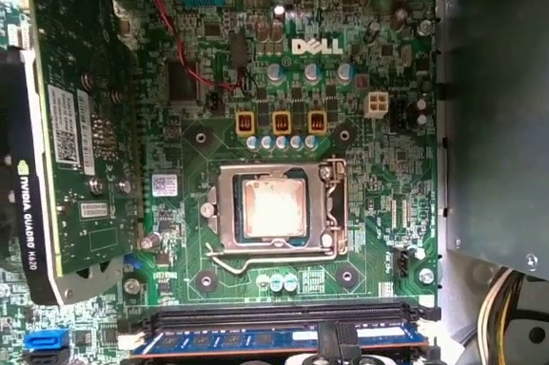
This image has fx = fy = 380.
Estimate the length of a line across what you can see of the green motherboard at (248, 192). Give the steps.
Physical size ≈ 17.5 cm
Edges: (48, 192), (436, 192)
Size in pixels = 436 − 48 = 388 px
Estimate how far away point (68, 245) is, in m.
0.130
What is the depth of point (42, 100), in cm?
12.1
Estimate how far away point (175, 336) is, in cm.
18.8
